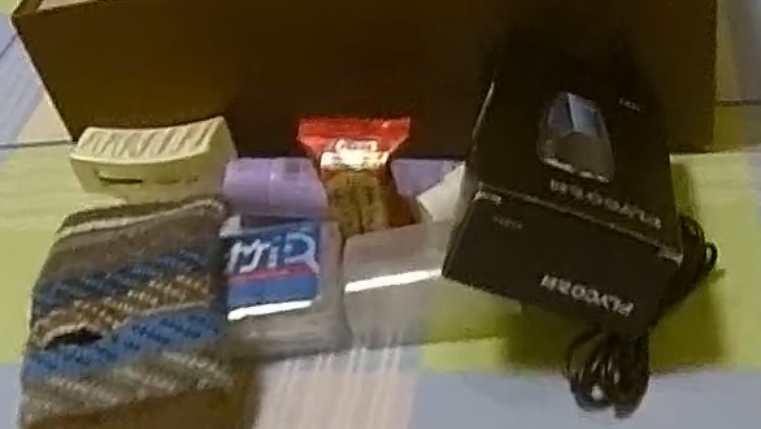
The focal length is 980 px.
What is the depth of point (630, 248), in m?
0.339
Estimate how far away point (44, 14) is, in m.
0.427
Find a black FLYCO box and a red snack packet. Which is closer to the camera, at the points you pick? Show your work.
Black FLYCO box: at (568, 219), depth ≈ 33.5 cm
Red snack packet: at (351, 148), depth ≈ 42.1 cm
Depths: 33.5 < 42.1
Closer to the camera: black FLYCO box
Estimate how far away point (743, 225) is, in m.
0.426
